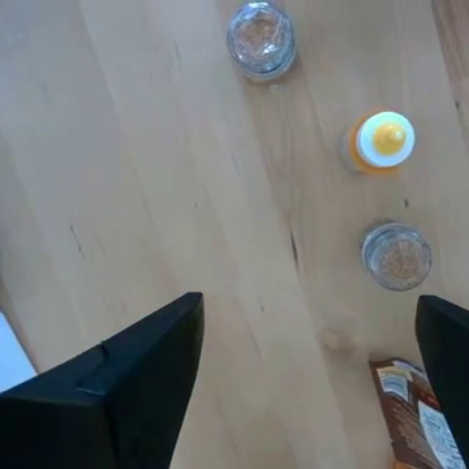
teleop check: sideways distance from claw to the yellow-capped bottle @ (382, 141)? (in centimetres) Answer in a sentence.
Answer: The lateral shift required before the jaws line up with the yellow-capped bottle @ (382, 141) is 4.4 cm right.
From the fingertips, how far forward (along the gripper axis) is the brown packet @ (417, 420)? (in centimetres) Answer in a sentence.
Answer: Along the gripper's pointing direction, the brown packet @ (417, 420) lies ahead of the fingertips by 11.3 cm.
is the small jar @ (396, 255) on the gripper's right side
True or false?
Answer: True.
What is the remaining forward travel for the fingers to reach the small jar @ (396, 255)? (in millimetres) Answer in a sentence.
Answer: Ignoring sideways offset, the small jar @ (396, 255) is ahead of the fingertips along the gripper's pointing direction by 140 mm.
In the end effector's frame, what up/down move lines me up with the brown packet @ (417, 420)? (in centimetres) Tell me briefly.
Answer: Move 14.2 cm down.
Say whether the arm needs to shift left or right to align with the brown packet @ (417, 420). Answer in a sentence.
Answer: To grasp the brown packet @ (417, 420), the jaws have to slide right.
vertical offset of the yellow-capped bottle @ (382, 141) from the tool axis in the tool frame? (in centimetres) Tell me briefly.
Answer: You'd move 3.0 cm up.
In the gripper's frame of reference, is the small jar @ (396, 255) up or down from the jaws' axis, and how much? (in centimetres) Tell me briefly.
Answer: Move 4.1 cm down.
